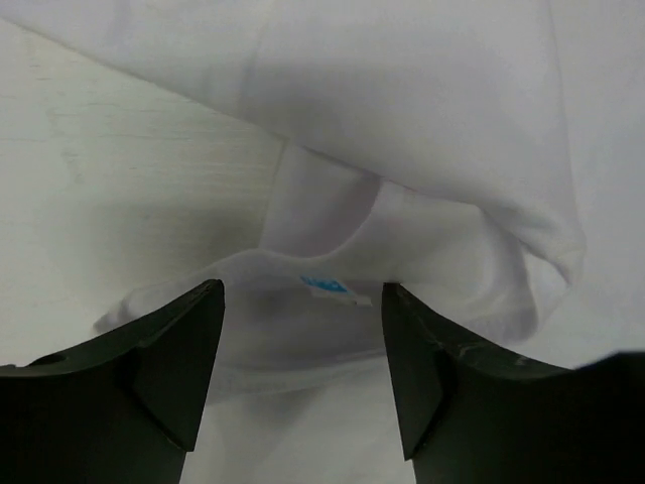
[INFO] the blue label at (327, 285) observed depth: 15.7 cm.
[INFO] the blue label at (327, 285) left or right of hand: Right.
